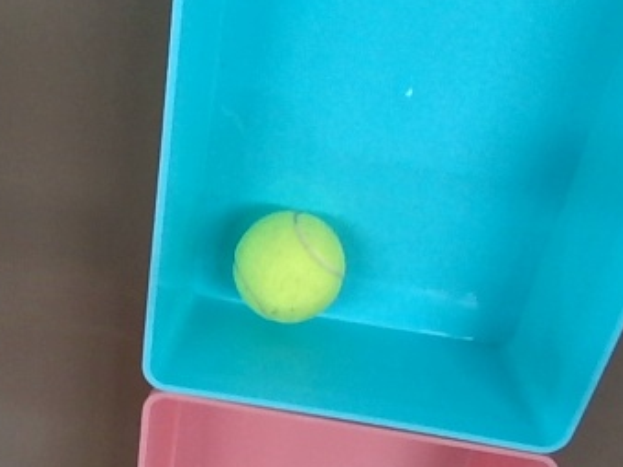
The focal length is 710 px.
the yellow-green ball at (290, 264) width (real) (mm) = 64
distance from camera to the yellow-green ball at (290, 264) (mm) = 394
